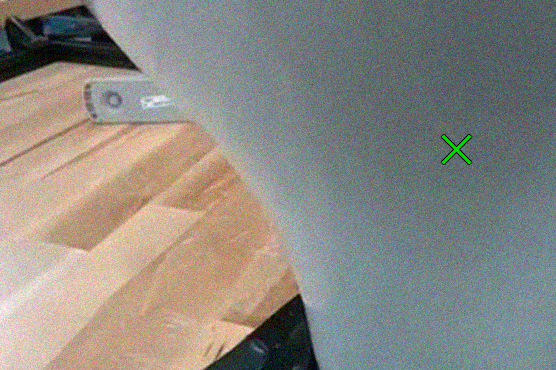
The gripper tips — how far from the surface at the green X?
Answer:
6.3 cm
